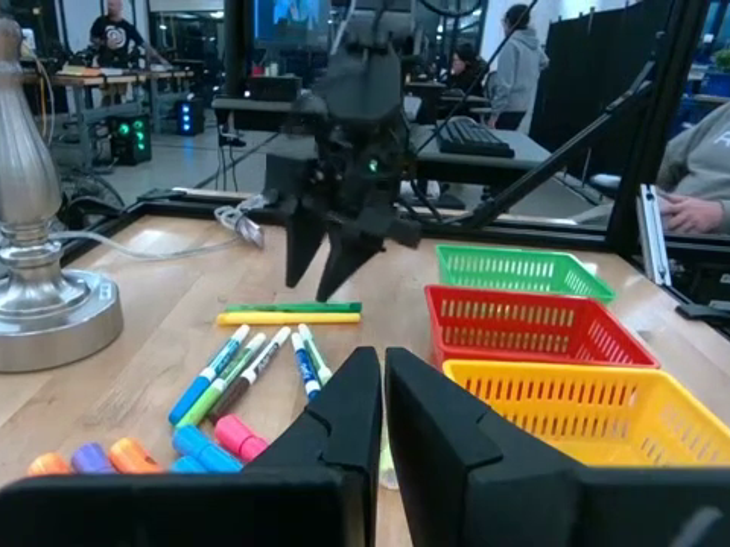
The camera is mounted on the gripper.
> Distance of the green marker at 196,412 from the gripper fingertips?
10.2 inches
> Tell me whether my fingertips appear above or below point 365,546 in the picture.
above
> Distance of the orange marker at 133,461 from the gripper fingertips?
9.2 inches
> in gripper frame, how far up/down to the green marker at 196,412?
down by 5.8 inches
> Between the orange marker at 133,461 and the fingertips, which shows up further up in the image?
the fingertips
